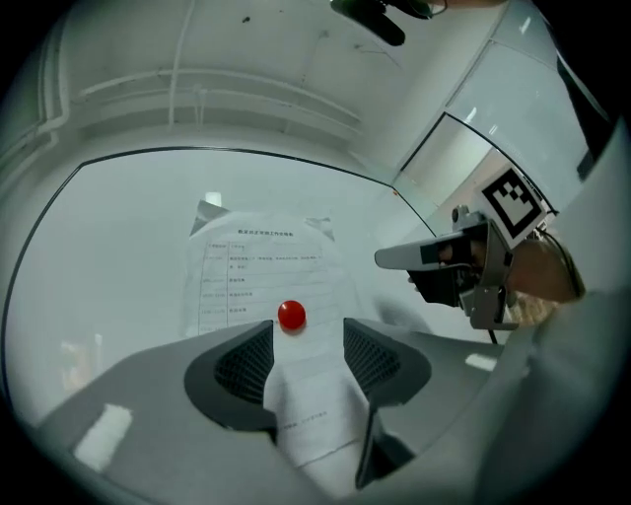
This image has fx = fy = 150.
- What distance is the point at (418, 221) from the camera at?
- approx. 56.5cm
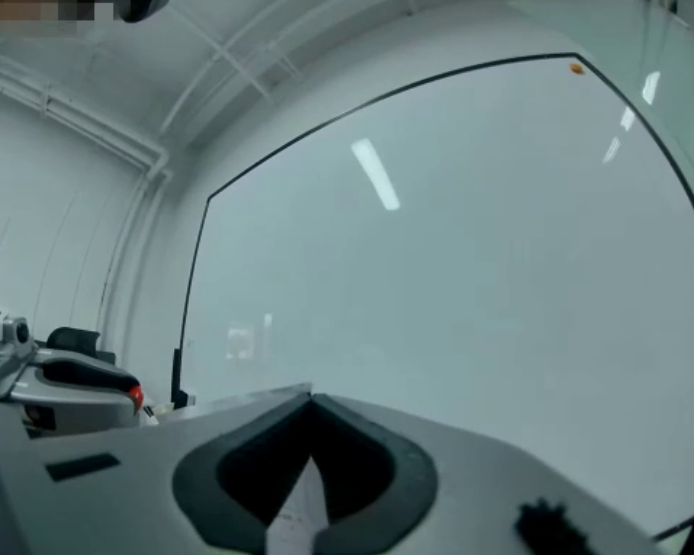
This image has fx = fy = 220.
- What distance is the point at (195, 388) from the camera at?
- approx. 46.1cm
